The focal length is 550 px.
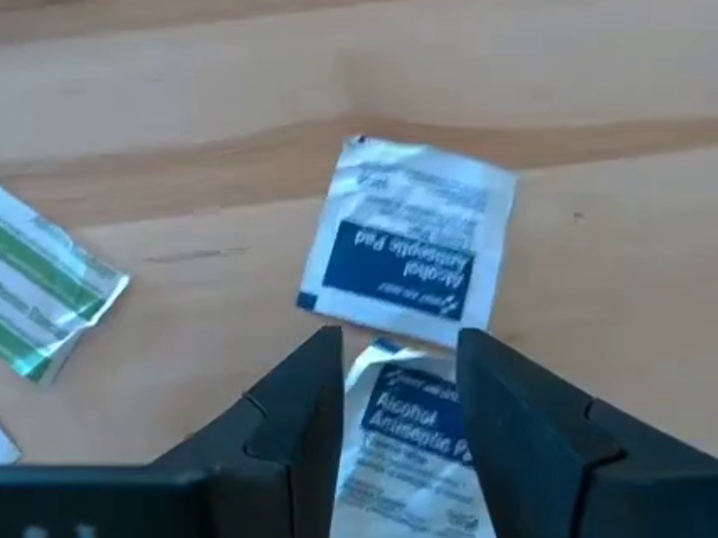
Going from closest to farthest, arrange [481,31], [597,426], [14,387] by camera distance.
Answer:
[597,426], [14,387], [481,31]

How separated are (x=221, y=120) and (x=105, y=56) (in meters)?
0.039

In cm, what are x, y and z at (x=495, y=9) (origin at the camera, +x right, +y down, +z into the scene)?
(3.9, -7.5, 15.6)

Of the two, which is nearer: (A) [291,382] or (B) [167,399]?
(A) [291,382]

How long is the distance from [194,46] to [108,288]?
0.071 metres

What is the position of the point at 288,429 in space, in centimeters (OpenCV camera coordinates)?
(-0.8, 1.9, 6.5)

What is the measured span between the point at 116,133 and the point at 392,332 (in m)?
0.092

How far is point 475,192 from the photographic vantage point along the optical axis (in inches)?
5.72

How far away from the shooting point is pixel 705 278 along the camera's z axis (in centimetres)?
14.2

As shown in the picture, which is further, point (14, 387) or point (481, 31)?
point (481, 31)

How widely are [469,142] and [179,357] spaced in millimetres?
95

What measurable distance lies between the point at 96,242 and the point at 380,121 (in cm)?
8.2

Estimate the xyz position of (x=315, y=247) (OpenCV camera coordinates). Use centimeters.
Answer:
(-1.1, -0.6, 14.2)

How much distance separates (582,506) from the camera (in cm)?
6.1

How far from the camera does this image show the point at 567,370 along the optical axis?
0.137 m

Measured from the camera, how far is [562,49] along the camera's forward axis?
15.4 cm

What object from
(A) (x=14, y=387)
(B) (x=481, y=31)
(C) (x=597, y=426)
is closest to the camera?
(C) (x=597, y=426)

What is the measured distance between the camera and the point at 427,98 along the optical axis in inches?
5.92

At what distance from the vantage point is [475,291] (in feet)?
0.461

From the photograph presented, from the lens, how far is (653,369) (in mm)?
138

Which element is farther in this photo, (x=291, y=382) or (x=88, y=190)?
(x=88, y=190)

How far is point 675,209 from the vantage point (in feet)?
0.478
